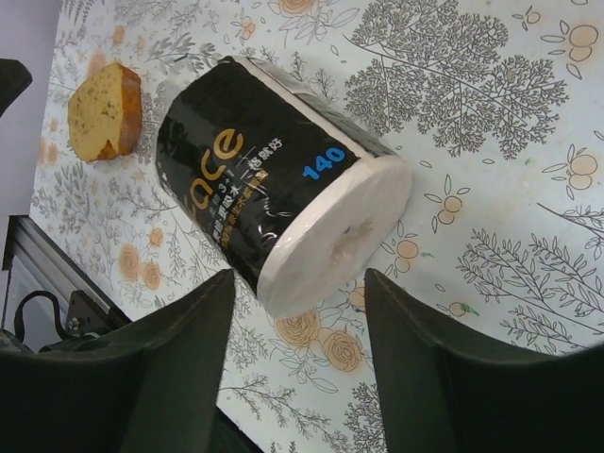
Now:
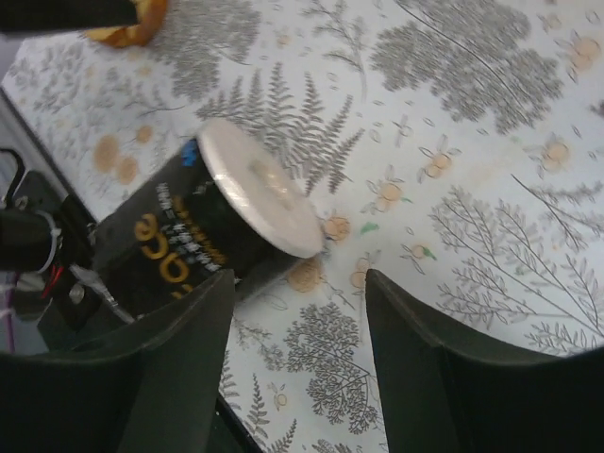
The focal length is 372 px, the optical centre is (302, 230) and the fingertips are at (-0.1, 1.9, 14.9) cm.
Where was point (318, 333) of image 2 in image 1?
[377, 413]
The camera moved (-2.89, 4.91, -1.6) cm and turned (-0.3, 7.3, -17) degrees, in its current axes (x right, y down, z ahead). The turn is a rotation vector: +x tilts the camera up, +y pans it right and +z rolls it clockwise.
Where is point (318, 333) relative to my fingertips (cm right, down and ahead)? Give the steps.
Match in image 1: (377, 413)
Lens distortion: small
Corrected for the turn = (377, 413) rotated by (0.3, -7.3, 17) degrees = (274, 416)
Shift in y = 416 - 333 = 83 px
Pixels from centre = 416 - 230 = 186 px
Depth = (focal length · move down - pixels from centre · move ahead) / shift = (372 · 4.91 - 186 · (-1.6)) / 83 = (1826.52 - (-297.6)) / 83 = 2124.12 / 83 = 25.6 cm
Right of the camera = (x - centre x) · depth / focal length = (318 - 302) · 25.6 / 372 = 1.1 cm
Down from the camera = (y - centre y) · depth / focal length = (333 - 230) · 25.6 / 372 = 7.1 cm
Offset = (right, down, depth) - fingertips = (1.1, 7.1, 25.6) - (-0.1, 1.9, 14.9) = (1.2, 5.2, 10.7) cm
Between the fingers? no
